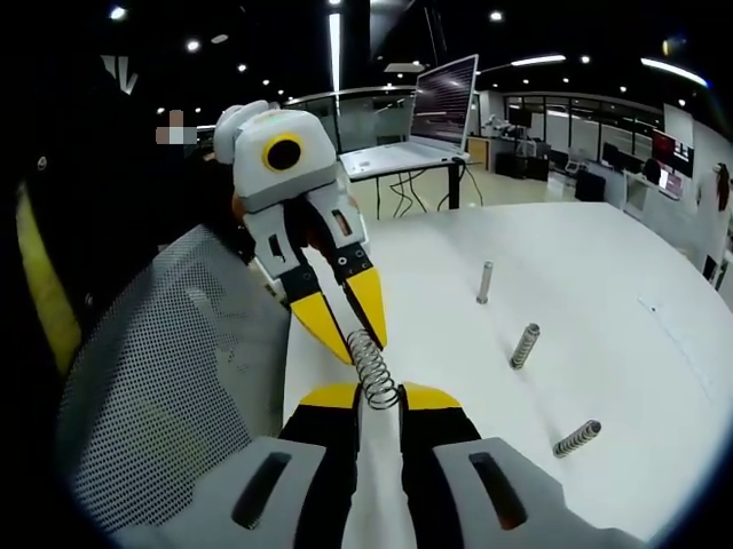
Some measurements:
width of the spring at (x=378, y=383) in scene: 1.6 cm
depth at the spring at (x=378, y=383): 11.8 cm
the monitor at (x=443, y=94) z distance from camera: 45.1 cm
